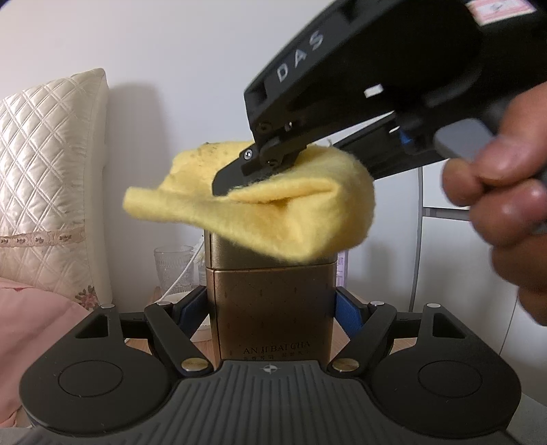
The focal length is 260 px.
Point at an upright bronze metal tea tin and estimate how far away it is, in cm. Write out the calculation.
Position in the image: (271, 308)
Opposite edges: (207, 297), (334, 298)
Apparent span = sqrt((334 - 207)^2 + (298 - 297)^2) = 127 px
True span ≈ 5.9 cm
Depth = focal length * true span / apparent span = 260 * 5.9 / 127 = 12.1 cm
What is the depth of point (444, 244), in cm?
58.4
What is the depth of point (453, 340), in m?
0.06
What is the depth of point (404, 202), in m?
0.65
